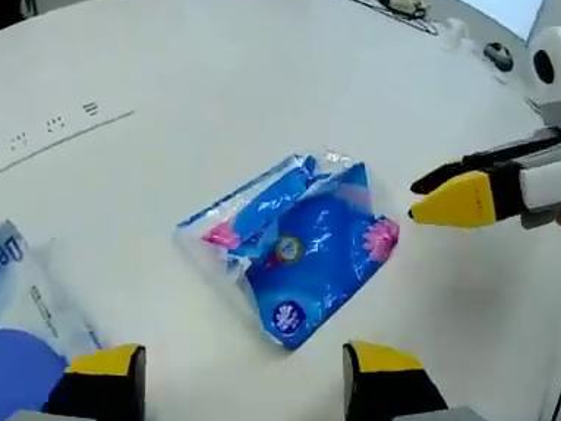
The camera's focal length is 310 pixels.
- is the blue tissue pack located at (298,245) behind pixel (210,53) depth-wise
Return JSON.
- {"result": false}
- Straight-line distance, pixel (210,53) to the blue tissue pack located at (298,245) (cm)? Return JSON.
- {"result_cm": 31.8}
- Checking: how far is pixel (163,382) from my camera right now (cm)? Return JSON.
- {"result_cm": 13.8}
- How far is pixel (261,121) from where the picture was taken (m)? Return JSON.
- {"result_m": 0.294}
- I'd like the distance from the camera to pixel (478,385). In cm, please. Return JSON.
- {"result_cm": 16.6}
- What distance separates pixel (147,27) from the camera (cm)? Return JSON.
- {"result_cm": 42.5}
